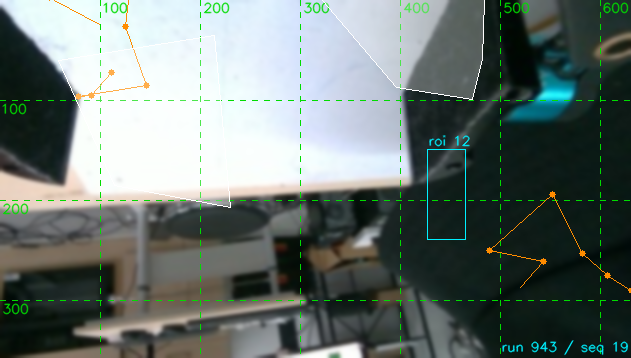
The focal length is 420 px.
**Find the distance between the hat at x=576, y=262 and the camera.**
0.6 ft

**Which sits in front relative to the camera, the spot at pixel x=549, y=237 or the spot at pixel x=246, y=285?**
the spot at pixel x=549, y=237

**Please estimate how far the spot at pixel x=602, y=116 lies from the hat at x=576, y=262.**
0.2 ft

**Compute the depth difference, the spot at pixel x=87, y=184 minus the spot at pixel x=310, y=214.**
-5.5 ft

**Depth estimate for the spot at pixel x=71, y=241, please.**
8.0 ft

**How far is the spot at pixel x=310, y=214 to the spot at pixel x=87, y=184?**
5.6 ft

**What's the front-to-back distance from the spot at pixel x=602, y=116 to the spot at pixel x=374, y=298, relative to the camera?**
10.1 ft

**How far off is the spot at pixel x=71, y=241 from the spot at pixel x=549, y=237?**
9.1 ft

